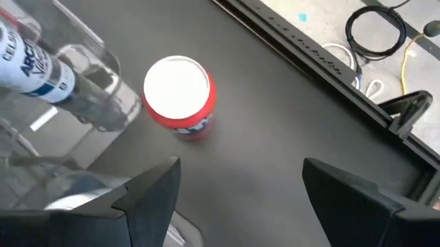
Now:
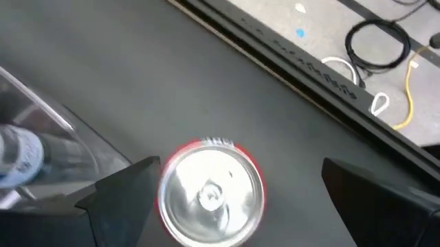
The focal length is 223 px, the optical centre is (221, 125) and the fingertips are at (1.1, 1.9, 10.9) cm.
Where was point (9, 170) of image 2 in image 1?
[54, 84]
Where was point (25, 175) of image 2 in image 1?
[63, 93]
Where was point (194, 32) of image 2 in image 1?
out of view
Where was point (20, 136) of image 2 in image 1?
[61, 64]
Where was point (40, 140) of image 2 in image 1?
[74, 73]
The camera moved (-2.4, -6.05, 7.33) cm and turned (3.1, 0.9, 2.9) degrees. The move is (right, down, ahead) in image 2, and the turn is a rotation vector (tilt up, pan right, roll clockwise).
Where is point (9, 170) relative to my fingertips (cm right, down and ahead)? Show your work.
Match in image 1: (54, 84)
Lens distortion: small
Corrected for the turn = (54, 84) rotated by (-3.1, -0.9, -2.9) degrees = (48, 105)
Shift in y = 105 - 170 = -65 px
Pixels from centre = 105 - 125 = -20 px
Depth = (focal length * move down - pixels from centre * move ahead) / shift = (223 * (-6.05) - (-20) * 7.33) / (-65) = (-1349.15 - (-146.6)) / (-65) = -1202.55 / (-65) = 18.5 cm
Right of the camera: about -17.8 cm
Down from the camera: about 3.8 cm
Offset = (right, down, depth) - fingertips = (-17.8, 3.8, 18.5) - (1.1, 1.9, 10.9) = (-18.9, 1.9, 7.6) cm
Would the fingertips close on that exact spot? no
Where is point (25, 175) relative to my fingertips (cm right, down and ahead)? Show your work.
Match in image 1: (63, 93)
Lens distortion: small
Corrected for the turn = (63, 93) rotated by (-3.1, -0.9, -2.9) degrees = (57, 113)
Shift in y = 113 - 175 = -62 px
Pixels from centre = 113 - 125 = -12 px
Depth = (focal length * move down - pixels from centre * move ahead) / shift = (223 * (-6.05) - (-12) * 7.33) / (-62) = (-1349.15 - (-87.96)) / (-62) = -1261.19 / (-62) = 20.3 cm
Right of the camera: about -18.1 cm
Down from the camera: about 4.7 cm
Offset = (right, down, depth) - fingertips = (-18.1, 4.7, 20.3) - (1.1, 1.9, 10.9) = (-19.2, 2.8, 9.4) cm
Would the fingertips close on that exact spot? no
